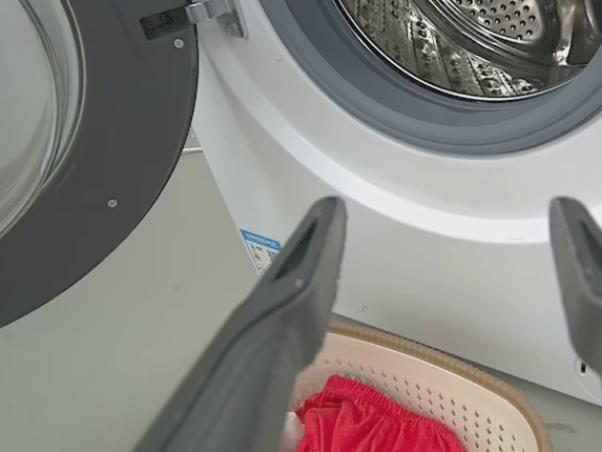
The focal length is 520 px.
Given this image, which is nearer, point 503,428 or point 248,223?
point 503,428

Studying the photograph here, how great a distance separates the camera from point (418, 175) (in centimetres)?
48.3

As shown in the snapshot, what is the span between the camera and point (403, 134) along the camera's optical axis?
46.3 cm

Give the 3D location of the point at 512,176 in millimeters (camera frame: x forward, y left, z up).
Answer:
(416, -176, 42)

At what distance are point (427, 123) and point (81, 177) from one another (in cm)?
29.6

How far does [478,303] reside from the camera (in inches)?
20.64

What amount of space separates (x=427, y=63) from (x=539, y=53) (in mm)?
182

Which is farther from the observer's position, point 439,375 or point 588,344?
point 439,375

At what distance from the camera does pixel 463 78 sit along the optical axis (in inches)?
27.35

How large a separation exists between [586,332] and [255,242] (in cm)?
63.6

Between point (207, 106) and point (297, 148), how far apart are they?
0.11 meters

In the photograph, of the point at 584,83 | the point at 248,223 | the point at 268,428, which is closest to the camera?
the point at 268,428

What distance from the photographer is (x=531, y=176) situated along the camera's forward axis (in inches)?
15.90

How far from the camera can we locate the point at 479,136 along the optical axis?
1.358 ft

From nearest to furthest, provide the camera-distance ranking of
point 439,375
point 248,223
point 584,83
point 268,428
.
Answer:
point 268,428, point 584,83, point 439,375, point 248,223

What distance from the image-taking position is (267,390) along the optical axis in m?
0.08

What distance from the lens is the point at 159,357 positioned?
81.0 cm

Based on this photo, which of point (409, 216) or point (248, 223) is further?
point (248, 223)

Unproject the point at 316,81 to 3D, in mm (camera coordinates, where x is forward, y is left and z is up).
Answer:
(493, -14, 136)

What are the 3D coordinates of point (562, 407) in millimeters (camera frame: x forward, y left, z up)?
(560, -294, -212)

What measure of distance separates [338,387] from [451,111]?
12.28 inches

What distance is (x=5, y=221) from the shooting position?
19.11 inches

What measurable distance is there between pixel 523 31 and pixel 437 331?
454 millimetres
